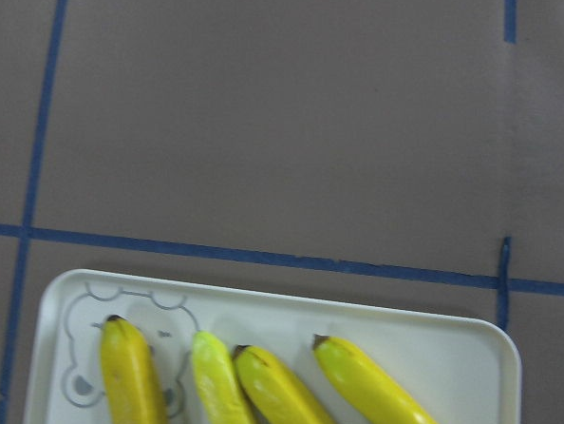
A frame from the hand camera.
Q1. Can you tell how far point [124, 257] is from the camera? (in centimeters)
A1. 37.6 cm

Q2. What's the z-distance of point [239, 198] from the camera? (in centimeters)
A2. 37.7 cm

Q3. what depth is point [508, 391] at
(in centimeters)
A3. 33.9 cm

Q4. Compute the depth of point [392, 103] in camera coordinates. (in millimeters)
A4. 379 mm

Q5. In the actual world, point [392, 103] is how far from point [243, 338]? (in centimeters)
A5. 23.5 cm

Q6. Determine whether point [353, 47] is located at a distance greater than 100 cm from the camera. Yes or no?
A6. no

